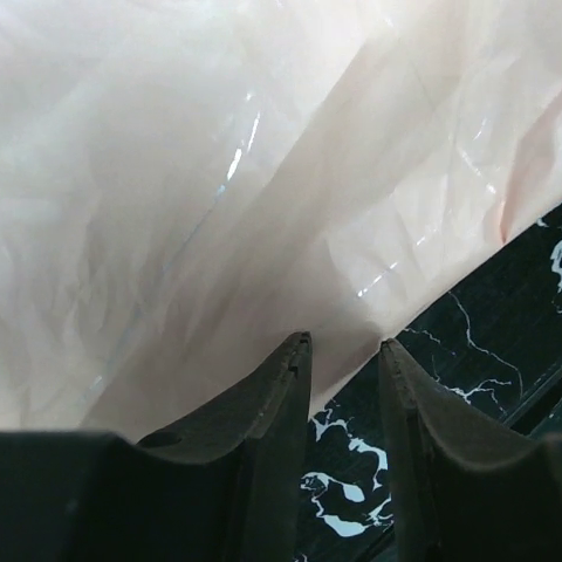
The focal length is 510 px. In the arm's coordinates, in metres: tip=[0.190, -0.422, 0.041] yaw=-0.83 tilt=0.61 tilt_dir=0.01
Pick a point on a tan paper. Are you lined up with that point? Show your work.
Tan paper: at (178, 178)
Spot straight below the gripper: (334, 337)
Gap right in the picture ≈ -0.038 m
Gap up in the picture ≈ 0.052 m
Picture right, in the arm's axes = (cos(yaw), sin(yaw)) = (cos(-0.83), sin(-0.83)) = (0.675, -0.738)
Picture up, in the arm's axes = (-sin(yaw), cos(yaw)) = (0.738, 0.675)
Move = gap right · picture right + gap up · picture up = -0.038 · (0.675, -0.738) + 0.052 · (0.738, 0.675) = (0.013, 0.063) m
New position = tip + move = (0.190, -0.422) + (0.013, 0.063) = (0.203, -0.359) m
Length of the move = √(0.013² + 0.063²) = 0.064 m
Lined up (within 0.02 m)? 0.064 ≥ 0.02, so no
